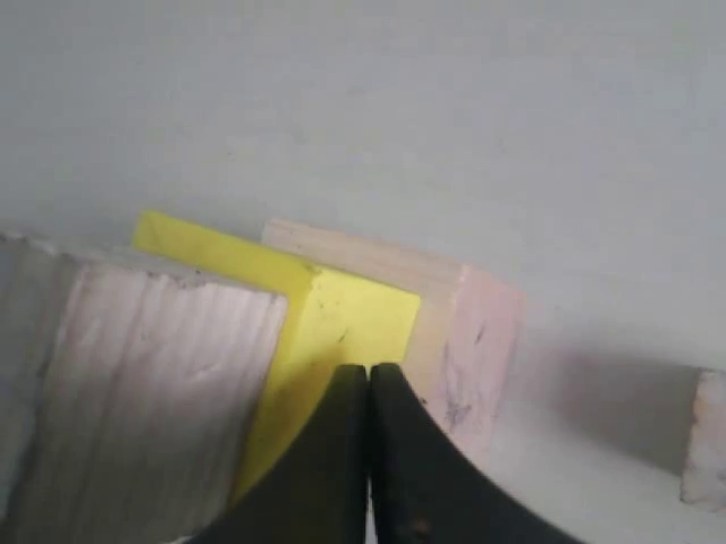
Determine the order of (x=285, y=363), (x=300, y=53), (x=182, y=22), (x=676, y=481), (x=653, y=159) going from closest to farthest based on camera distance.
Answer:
(x=285, y=363) → (x=676, y=481) → (x=653, y=159) → (x=300, y=53) → (x=182, y=22)

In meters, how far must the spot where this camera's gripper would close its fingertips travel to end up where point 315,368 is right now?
0.017

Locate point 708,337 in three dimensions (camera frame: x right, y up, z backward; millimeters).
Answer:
(122, -31, -198)

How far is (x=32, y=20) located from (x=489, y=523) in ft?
1.805

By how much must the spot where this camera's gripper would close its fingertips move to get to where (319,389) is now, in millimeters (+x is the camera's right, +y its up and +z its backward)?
(-11, 1, -12)

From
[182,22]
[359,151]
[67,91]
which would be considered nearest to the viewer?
[359,151]

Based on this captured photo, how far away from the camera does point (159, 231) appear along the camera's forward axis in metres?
0.145

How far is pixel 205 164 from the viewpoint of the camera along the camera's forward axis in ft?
1.125

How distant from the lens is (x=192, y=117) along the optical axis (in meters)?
0.356

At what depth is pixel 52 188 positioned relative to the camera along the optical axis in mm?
421

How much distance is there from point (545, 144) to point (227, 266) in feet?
0.529

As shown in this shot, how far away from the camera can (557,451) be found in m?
0.216

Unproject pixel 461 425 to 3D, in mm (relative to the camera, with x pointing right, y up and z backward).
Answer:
(34, -60, -190)

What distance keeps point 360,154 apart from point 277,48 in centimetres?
9.4

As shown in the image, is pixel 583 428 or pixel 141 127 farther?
pixel 141 127

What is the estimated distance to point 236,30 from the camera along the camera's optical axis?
0.347 meters

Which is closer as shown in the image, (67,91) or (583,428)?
(583,428)

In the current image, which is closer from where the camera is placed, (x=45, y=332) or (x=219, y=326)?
(x=45, y=332)

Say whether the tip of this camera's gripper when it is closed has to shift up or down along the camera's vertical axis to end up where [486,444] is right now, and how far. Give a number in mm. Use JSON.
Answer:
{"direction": "down", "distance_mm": 43}

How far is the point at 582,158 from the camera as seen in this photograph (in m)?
0.230

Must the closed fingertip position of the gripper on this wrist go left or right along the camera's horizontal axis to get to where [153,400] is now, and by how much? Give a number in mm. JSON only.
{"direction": "left", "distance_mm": 37}

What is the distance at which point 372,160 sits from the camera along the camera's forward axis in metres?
0.281

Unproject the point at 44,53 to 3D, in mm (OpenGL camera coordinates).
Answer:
(-255, 159, -456)

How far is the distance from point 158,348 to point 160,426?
0.57 inches

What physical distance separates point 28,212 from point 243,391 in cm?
39.6

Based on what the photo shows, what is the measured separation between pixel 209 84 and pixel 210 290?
0.283 m

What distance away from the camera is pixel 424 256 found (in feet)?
0.573
